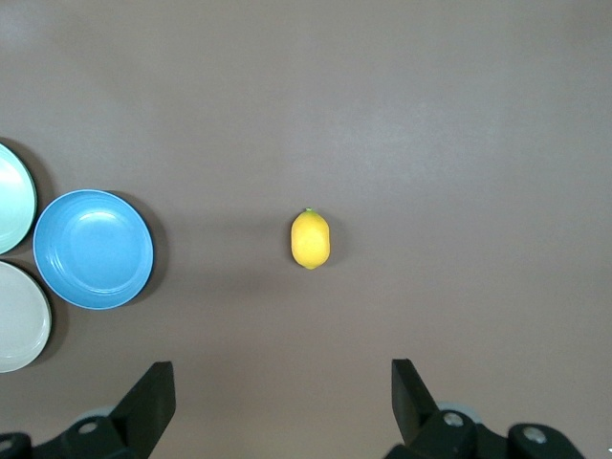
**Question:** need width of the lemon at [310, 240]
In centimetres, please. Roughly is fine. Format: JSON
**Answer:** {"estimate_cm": 6}

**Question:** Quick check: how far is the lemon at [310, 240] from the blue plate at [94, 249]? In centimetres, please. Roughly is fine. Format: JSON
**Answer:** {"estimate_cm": 37}

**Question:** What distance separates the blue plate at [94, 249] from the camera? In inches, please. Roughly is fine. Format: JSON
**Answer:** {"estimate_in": 24}

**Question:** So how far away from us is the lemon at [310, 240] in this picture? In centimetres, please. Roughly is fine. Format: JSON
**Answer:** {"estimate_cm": 54}

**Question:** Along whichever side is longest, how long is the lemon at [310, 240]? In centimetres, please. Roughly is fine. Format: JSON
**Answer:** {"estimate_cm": 9}

